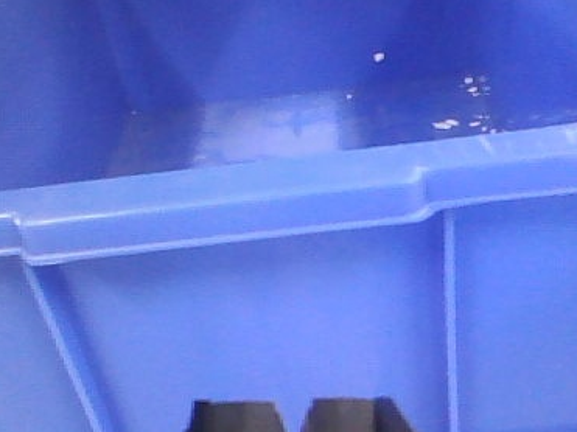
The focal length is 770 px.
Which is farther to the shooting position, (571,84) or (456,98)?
(456,98)

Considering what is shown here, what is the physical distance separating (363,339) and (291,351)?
26mm

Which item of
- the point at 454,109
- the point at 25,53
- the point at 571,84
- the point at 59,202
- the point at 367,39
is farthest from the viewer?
the point at 367,39

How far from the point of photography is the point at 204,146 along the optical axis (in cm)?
64.4

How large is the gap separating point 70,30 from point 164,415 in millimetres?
390

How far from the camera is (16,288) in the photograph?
0.258 metres

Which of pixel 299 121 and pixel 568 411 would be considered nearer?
pixel 568 411

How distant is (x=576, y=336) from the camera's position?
277 millimetres

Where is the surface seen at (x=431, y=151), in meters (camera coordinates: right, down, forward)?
(0.043, -0.019, 0.233)

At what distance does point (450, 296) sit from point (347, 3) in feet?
1.517

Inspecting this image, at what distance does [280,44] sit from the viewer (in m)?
0.688

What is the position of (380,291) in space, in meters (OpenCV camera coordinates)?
(0.031, 0.026, 0.260)

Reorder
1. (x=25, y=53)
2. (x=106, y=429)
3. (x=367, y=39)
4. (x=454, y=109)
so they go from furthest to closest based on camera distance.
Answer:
1. (x=367, y=39)
2. (x=454, y=109)
3. (x=25, y=53)
4. (x=106, y=429)

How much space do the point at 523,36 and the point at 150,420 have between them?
35.8cm

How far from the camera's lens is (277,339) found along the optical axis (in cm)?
27.1

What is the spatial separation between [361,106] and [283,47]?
8.9cm

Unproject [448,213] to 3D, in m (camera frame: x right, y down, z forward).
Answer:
(0.049, -0.001, 0.238)

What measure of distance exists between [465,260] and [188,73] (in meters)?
0.493

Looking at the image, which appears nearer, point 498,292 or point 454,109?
point 498,292

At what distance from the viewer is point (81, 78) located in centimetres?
60.0

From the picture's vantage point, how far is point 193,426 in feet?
0.339

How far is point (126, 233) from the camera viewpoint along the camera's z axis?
23.3 centimetres

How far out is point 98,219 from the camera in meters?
0.231
